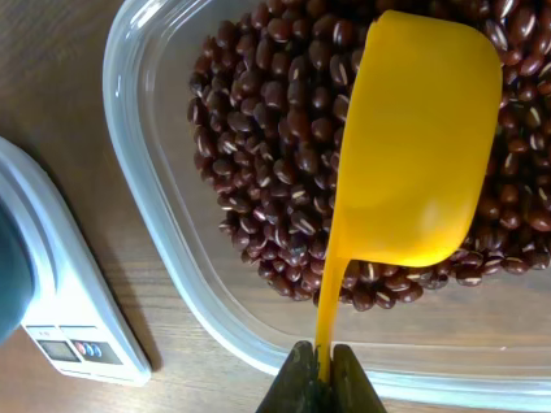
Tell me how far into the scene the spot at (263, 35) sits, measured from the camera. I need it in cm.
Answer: 12 centimeters
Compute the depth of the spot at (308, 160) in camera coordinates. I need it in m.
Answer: 0.12 meters
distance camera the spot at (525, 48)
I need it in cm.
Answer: 9 centimeters
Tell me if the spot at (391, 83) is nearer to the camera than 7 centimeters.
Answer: No
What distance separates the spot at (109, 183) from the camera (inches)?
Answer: 11 inches
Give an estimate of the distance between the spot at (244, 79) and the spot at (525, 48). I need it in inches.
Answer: 3 inches
